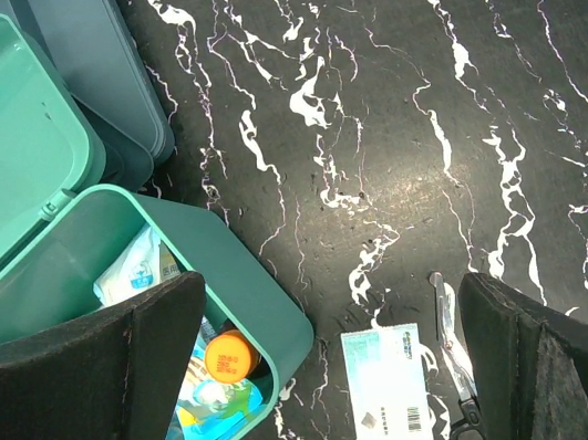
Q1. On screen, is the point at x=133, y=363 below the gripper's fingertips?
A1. Yes.

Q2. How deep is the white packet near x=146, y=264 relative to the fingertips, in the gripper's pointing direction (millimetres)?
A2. About 84 mm along the axis.

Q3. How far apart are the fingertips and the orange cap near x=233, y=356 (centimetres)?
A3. 13.0 cm, roughly.

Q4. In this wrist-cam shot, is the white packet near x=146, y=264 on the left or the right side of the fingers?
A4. Left!

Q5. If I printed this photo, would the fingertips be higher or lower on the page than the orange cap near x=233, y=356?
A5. In the photo, the fingertips appear higher than the orange cap near x=233, y=356.

